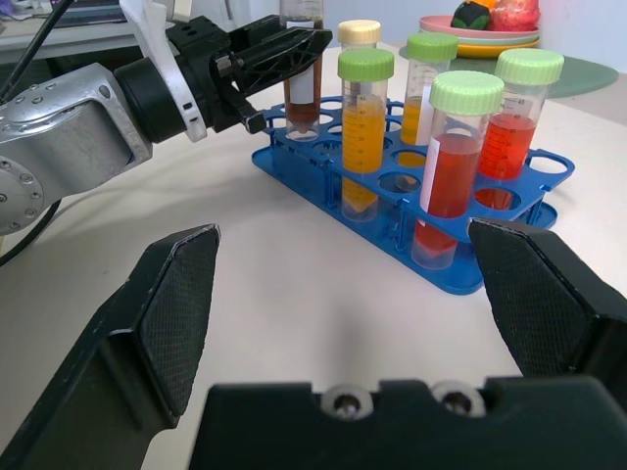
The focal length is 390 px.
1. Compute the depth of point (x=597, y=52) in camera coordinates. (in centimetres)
55.6
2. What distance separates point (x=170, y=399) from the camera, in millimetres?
68
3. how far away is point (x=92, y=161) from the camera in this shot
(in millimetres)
212
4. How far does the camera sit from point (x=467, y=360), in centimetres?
19.1
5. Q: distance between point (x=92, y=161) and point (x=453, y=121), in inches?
7.5
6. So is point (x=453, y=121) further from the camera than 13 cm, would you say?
Yes.
